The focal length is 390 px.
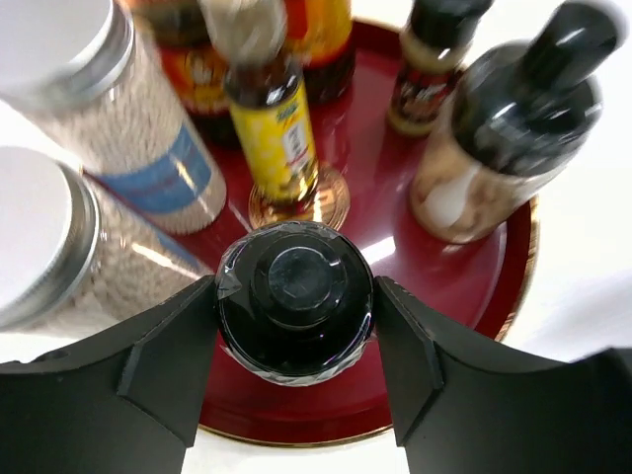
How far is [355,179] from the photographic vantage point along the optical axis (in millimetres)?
273

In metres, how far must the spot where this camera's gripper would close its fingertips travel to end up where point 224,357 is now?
0.12

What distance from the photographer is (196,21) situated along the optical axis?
0.18 meters

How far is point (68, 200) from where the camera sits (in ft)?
0.36

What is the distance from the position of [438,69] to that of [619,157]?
0.524 ft

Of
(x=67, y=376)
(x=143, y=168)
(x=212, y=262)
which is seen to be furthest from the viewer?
(x=212, y=262)

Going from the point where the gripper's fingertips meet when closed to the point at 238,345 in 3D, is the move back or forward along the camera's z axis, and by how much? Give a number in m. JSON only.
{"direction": "back", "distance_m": 0.025}

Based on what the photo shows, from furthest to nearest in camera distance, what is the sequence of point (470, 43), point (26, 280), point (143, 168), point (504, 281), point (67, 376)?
1. point (504, 281)
2. point (470, 43)
3. point (143, 168)
4. point (26, 280)
5. point (67, 376)

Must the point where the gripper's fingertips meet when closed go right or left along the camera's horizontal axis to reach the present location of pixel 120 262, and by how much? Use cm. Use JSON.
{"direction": "left", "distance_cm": 6.1}

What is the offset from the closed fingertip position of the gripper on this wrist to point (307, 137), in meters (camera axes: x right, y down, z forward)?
(0.004, -0.075, 0.064)

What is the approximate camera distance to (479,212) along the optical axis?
20.8 centimetres

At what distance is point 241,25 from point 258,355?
11.4cm

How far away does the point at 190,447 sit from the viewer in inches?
3.81

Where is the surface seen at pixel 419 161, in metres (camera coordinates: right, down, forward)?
(0.079, -0.058, 0.273)

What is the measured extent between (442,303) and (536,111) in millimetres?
130

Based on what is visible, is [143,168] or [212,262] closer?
[143,168]

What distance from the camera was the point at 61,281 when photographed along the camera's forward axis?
0.365 ft

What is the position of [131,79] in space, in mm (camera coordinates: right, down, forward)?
(-69, -63, 148)

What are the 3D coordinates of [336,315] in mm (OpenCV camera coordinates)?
(9, 23, 120)

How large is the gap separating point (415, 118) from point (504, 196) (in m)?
0.10

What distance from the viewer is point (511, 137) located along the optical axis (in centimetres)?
15.5

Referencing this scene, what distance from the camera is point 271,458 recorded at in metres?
0.22

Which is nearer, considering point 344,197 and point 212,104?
point 212,104

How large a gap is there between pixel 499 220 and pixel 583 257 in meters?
0.08

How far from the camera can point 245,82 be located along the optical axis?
0.16 m

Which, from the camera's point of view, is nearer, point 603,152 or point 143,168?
point 143,168

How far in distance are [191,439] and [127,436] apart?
0.04m
